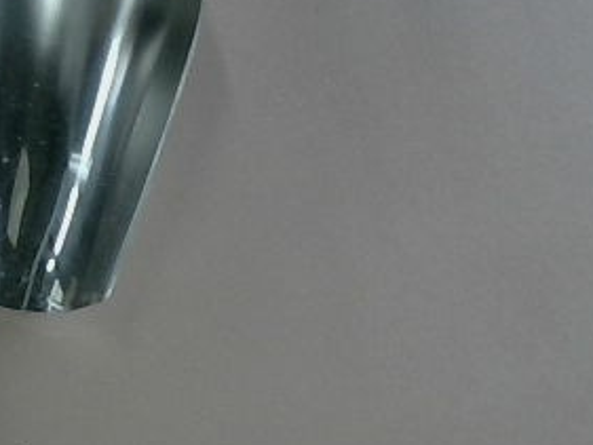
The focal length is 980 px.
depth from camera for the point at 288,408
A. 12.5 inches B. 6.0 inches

A

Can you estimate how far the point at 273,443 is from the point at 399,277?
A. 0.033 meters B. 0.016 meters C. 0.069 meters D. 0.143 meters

C

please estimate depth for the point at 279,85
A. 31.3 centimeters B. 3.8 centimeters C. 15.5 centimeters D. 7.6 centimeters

A

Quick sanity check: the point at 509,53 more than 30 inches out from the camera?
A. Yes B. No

B

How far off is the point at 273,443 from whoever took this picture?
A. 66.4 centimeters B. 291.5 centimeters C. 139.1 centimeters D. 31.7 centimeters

D

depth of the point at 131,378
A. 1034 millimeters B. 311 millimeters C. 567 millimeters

B

